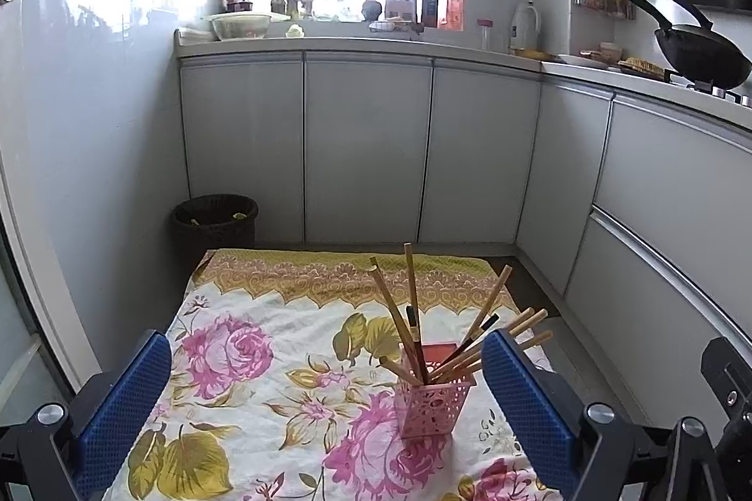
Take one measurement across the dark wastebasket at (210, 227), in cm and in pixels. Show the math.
Real size ≈ 26.6 cm
Endpoints: (175, 243), (257, 207)
Apparent size = √((257 − 175)² + (243 − 207)²) = 90 px
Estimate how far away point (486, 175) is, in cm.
125.1
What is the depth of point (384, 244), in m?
1.365
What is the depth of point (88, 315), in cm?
62.3
